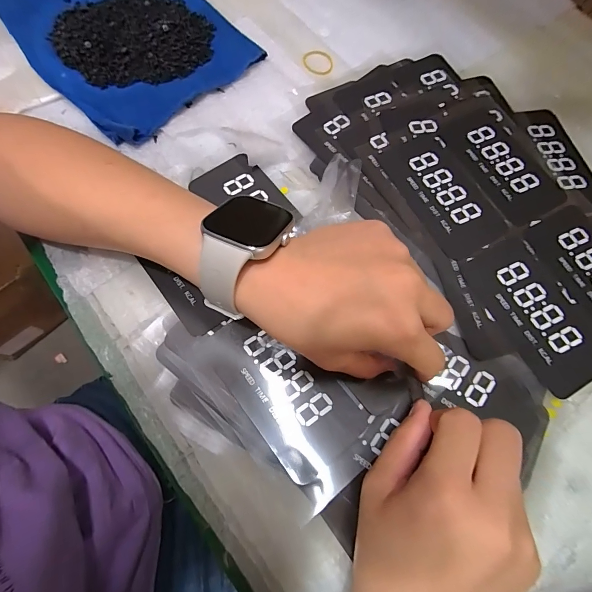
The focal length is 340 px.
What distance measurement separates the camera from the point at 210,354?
0.761 ft

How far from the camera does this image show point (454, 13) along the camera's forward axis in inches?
13.58

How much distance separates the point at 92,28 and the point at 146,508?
454mm

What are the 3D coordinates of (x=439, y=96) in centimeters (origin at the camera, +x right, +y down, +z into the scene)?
(13.2, -18.3, 31.0)

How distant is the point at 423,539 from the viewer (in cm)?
14.8

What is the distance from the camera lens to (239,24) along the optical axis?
0.334 metres

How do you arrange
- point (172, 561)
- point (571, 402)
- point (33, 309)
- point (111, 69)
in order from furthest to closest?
point (33, 309), point (172, 561), point (111, 69), point (571, 402)

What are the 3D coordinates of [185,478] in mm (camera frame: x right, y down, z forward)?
(-70, 116, 217)

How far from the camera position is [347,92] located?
12.12 inches

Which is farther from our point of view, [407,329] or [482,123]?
[482,123]

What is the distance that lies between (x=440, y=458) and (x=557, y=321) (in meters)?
0.160

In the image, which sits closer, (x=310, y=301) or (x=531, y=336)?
(x=310, y=301)

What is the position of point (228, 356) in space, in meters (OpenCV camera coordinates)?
(-0.046, 0.041, 0.232)

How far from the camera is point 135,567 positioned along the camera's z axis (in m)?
0.312

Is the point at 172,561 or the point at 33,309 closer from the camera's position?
the point at 172,561

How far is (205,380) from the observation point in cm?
22.6

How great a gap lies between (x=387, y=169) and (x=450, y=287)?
0.111 meters

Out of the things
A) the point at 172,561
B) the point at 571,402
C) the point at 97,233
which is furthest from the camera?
the point at 172,561

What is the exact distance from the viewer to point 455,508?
144 millimetres

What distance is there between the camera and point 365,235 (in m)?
0.184

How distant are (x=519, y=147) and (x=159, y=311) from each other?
32.8 centimetres

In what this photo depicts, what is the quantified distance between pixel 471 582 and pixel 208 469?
0.149 metres

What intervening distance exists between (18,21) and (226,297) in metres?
0.375
